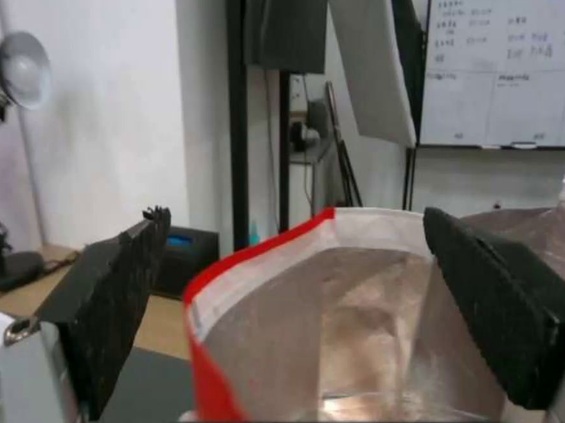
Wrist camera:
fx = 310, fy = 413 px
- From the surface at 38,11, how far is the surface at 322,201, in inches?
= 69.3
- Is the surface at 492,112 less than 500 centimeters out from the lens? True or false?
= True.
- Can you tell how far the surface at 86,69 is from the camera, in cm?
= 81.9
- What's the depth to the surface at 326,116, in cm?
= 261.1
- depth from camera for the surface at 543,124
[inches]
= 90.0
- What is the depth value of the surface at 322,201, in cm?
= 226.6
